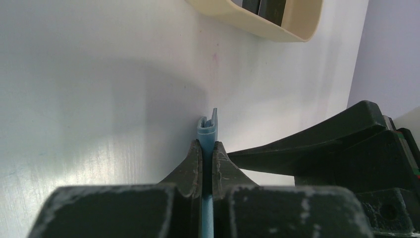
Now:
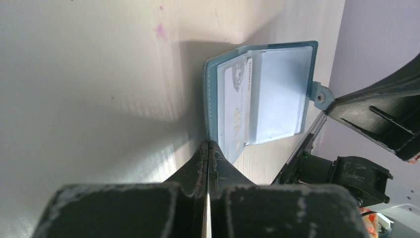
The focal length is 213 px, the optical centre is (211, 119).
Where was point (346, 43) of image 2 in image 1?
[358, 97]
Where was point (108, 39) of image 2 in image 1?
[190, 55]
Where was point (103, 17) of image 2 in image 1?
[190, 44]
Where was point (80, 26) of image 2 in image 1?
[180, 47]
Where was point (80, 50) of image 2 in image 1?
[178, 58]
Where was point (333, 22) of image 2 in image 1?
[343, 77]
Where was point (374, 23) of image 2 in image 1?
[383, 83]
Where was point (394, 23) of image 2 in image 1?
[401, 84]
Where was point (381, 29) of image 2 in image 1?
[389, 89]
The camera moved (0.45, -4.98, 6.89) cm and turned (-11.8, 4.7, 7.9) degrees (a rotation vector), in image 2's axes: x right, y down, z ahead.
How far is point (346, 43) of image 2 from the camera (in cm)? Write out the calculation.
In image 1: (358, 97)
Lens distortion: small
With the camera's turn undone = (358, 97) rotated by (11.8, -4.7, -7.9) degrees = (333, 34)
Parallax in x = 333 - 346 = -13 px
Pixels from centre = 333 - 211 = 122 px
Depth = (focal length · move right - pixels from centre · move ahead) / parallax = (213 · 0.45 - 122 · 6.89) / (-13) = (95.85 - 840.58) / (-13) = -744.73 / (-13) = 57.3 cm
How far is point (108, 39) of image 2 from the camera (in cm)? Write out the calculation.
In image 1: (190, 55)
Lens distortion: small
With the camera's turn undone = (190, 55) rotated by (11.8, -4.7, -7.9) degrees = (157, 7)
Parallax in x = 157 - 108 = 49 px
Pixels from centre = 157 - 211 = -54 px
Depth = (focal length · move right - pixels from centre · move ahead) / parallax = (213 · 0.45 - (-54) · 6.89) / 49 = (95.85 - (-372.06)) / 49 = 467.91 / 49 = 9.5 cm
